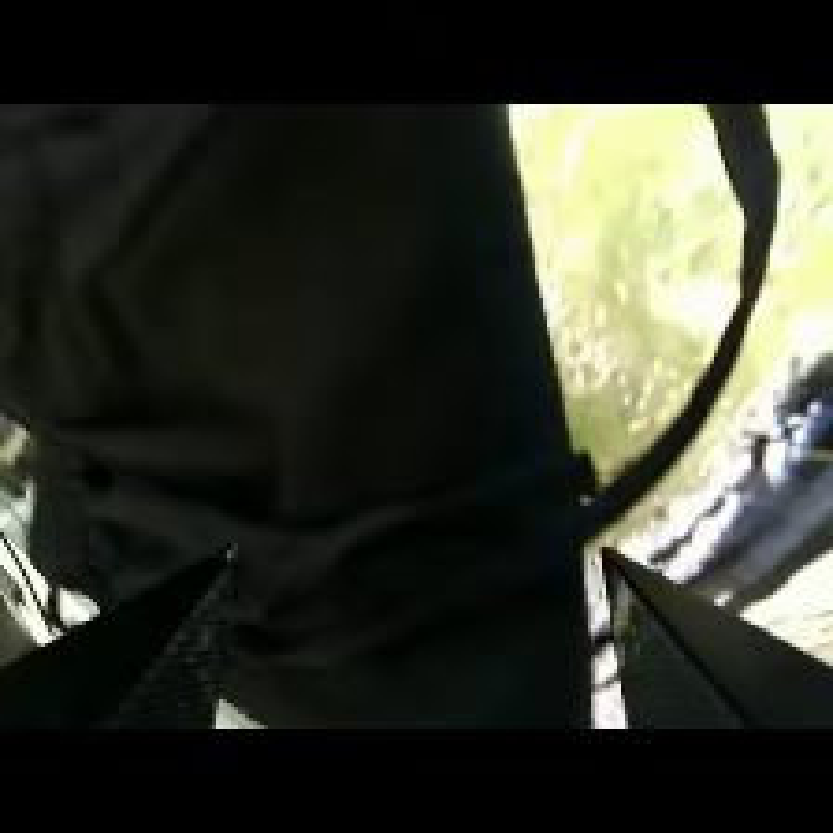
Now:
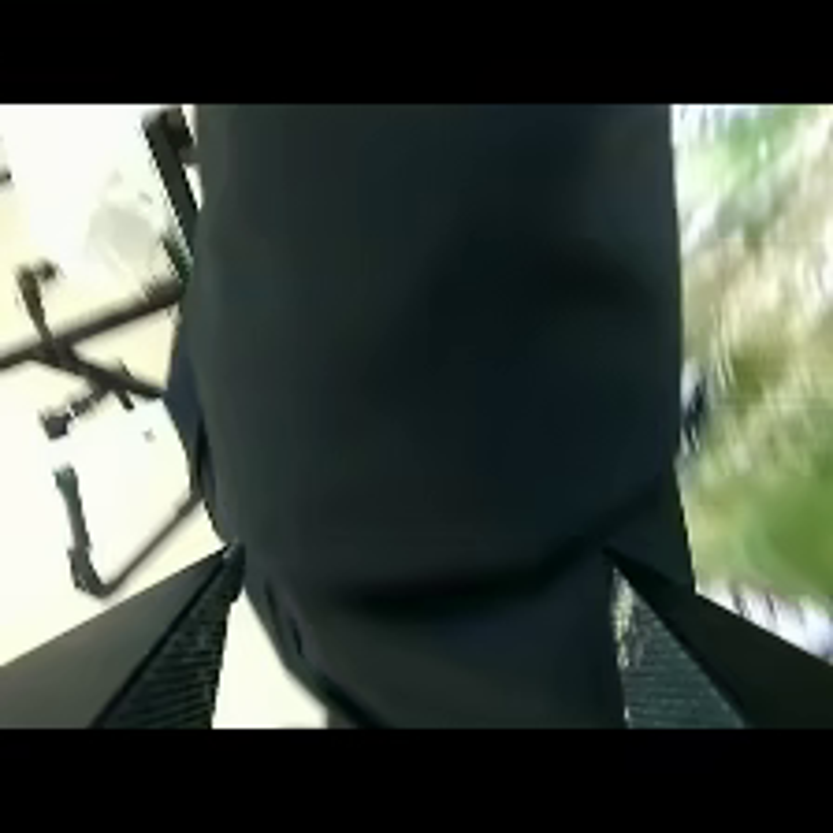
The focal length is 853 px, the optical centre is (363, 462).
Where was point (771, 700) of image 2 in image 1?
on the gripper
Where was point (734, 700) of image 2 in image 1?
on the gripper
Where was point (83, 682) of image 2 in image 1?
on the gripper
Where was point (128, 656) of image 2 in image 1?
on the gripper
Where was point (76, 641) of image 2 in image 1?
on the gripper
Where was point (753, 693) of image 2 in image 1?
on the gripper
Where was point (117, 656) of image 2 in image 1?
on the gripper
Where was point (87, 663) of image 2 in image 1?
on the gripper
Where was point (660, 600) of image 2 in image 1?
on the gripper
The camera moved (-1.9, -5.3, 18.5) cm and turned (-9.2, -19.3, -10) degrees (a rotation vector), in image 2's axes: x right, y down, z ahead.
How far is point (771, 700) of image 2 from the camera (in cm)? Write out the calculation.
In image 1: it moves with the camera, so can't triangulate
Estimated depth ≈ 11.8 cm
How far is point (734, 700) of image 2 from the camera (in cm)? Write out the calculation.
In image 1: it moves with the camera, so can't triangulate
Estimated depth ≈ 12.5 cm
